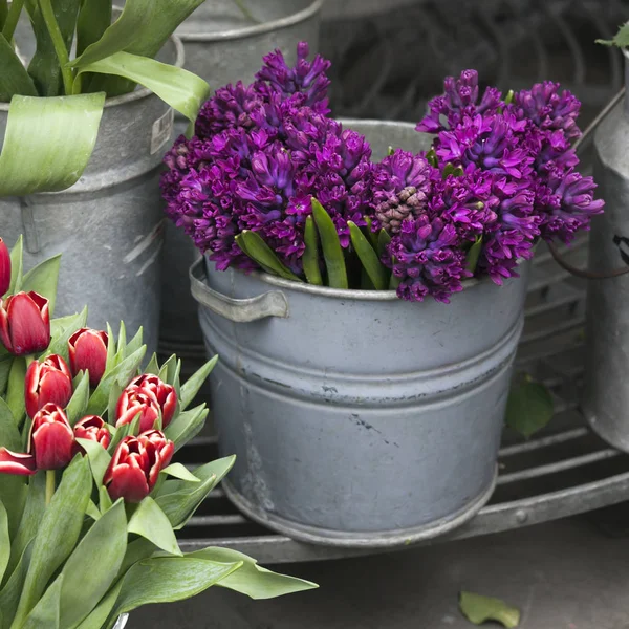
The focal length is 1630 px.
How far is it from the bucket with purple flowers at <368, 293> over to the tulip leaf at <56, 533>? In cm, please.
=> 37
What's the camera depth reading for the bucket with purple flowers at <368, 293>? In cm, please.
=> 137
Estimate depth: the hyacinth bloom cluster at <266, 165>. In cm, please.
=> 135
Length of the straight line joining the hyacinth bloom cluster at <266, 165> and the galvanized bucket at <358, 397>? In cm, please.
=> 23
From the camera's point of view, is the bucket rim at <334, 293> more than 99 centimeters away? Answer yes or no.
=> yes
